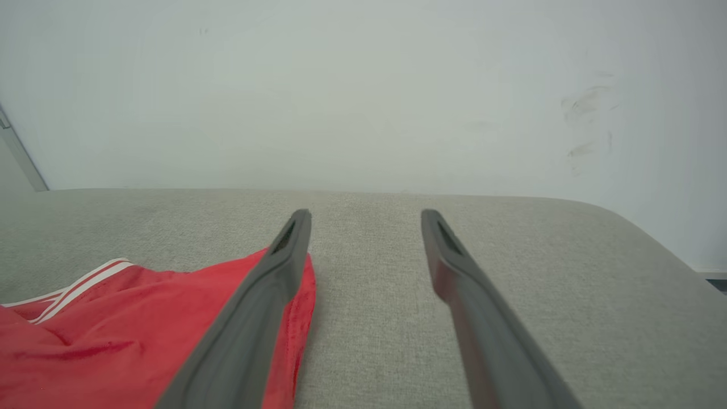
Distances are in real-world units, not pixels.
Going straight from the spot at pixel (348,263) to the spot at pixel (586,383) covers 8 inches.
The spot at pixel (319,322) lies at a distance from the spot at pixel (244,30) of about 22 inches.
The camera is separated from the spot at pixel (244,30) by 21 inches.
